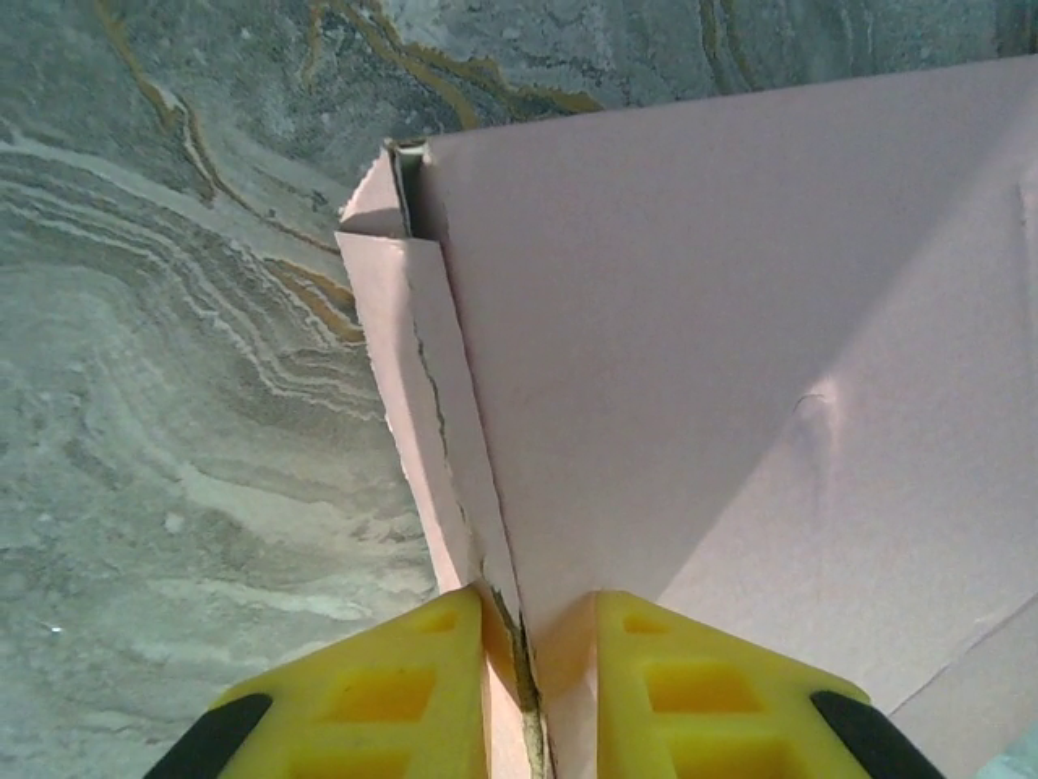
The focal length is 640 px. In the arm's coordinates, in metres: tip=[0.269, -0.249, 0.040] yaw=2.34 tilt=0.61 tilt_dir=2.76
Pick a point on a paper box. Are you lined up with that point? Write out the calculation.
Paper box: pixel (704, 352)
Spot straight below the gripper: (535, 630)
Offset right in the picture ≈ 0.028 m
Offset up in the picture ≈ 0.039 m
Picture right, in the arm's axes = (cos(yaw), sin(yaw)) = (cos(2.34), sin(2.34)) = (-0.696, 0.718)
Picture up, in the arm's axes = (-sin(yaw), cos(yaw)) = (-0.718, -0.696)
Move = offset right × picture right + offset up × picture up = 0.028 × (-0.696, 0.718) + 0.039 × (-0.718, -0.696) = (-0.047, -0.007) m
Target = tip + move = (0.269, -0.249) + (-0.047, -0.007) = (0.222, -0.256) m
Length of the move = √((-0.047)² + (-0.007)²) = 0.048 m
Lined up (within 0.02 m)? 0.048 ≥ 0.02, so no
